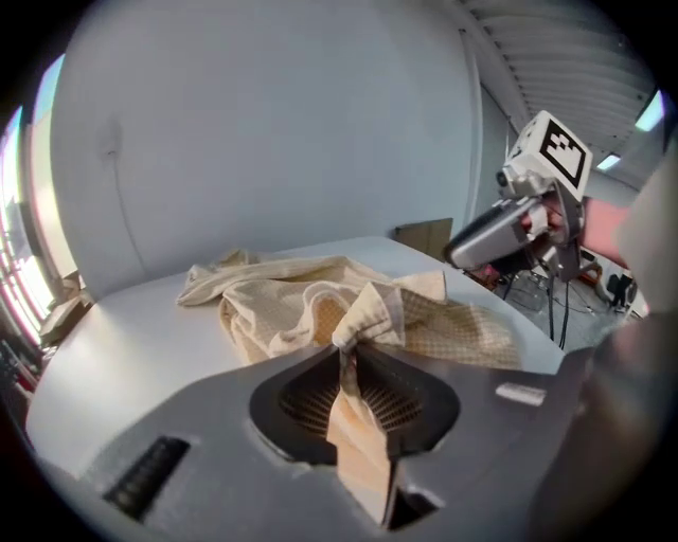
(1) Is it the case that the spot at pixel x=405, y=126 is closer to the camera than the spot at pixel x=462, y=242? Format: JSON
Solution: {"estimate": false}
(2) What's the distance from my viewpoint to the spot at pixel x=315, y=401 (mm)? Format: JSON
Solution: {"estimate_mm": 74}
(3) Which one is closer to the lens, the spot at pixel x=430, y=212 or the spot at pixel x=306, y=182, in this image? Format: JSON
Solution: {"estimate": "spot at pixel x=306, y=182"}
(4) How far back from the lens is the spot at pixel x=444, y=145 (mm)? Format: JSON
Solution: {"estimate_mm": 727}
